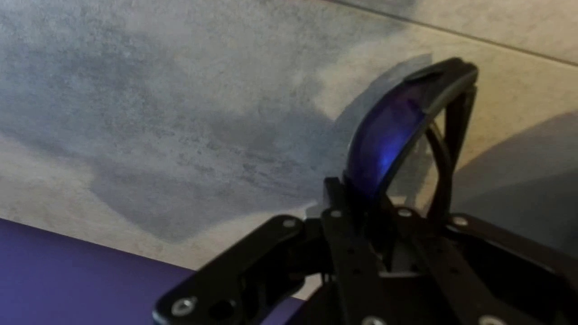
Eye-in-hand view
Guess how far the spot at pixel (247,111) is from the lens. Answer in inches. 6.7 in
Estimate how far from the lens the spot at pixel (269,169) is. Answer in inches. 7.5 in
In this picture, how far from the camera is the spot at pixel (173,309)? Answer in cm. 8.2 cm
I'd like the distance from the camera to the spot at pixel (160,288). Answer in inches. 10.4 in
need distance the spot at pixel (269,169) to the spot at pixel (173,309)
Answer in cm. 11.6 cm
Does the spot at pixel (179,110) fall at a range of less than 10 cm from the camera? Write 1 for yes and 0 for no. 0
